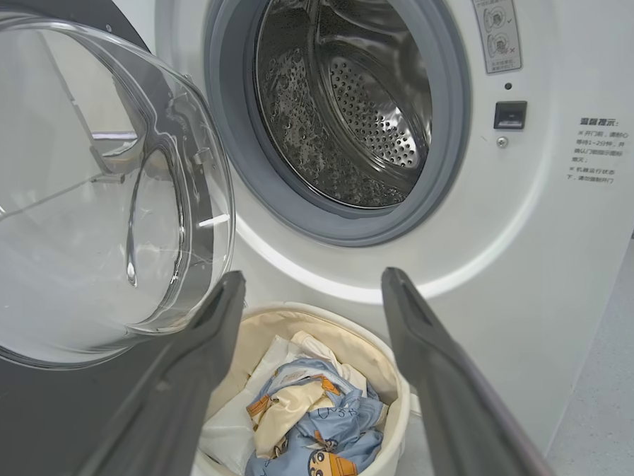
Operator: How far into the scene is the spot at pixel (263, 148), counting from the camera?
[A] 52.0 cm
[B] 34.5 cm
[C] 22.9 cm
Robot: [A] 52.0 cm
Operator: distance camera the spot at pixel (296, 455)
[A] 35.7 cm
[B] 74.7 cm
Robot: [A] 35.7 cm
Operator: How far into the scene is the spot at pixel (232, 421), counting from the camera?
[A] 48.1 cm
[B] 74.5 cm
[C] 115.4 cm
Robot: [A] 48.1 cm
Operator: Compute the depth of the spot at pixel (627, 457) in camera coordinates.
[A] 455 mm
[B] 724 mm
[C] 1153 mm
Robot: [A] 455 mm
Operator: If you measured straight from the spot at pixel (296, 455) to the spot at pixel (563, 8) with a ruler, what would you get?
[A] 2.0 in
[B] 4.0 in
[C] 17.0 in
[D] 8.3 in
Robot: [C] 17.0 in
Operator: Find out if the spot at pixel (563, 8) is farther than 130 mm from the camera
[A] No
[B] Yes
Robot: [B] Yes
